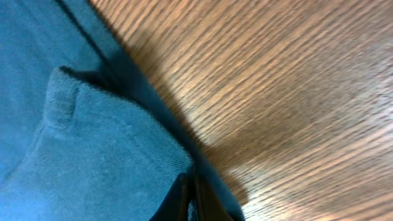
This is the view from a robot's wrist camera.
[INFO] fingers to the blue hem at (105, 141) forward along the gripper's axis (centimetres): 2.4
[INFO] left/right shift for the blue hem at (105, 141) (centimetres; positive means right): -5.1
